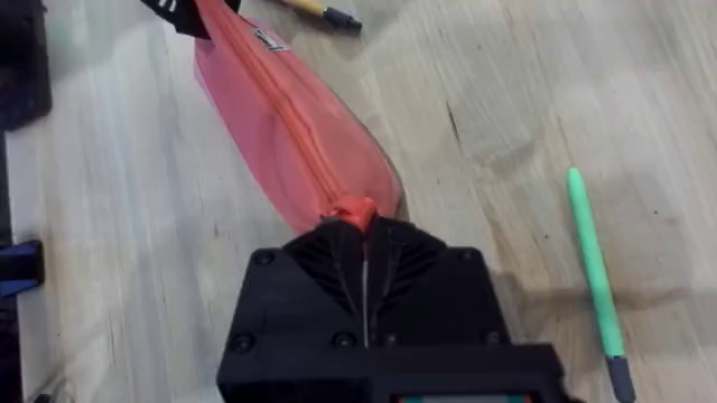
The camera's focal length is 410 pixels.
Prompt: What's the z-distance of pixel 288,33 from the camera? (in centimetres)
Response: 34.9

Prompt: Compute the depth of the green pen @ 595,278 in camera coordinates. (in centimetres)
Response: 24.6

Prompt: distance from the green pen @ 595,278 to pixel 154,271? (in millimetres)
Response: 342

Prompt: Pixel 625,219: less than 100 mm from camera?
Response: no

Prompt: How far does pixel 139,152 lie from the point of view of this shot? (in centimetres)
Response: 38.1

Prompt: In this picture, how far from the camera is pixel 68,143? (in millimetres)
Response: 411

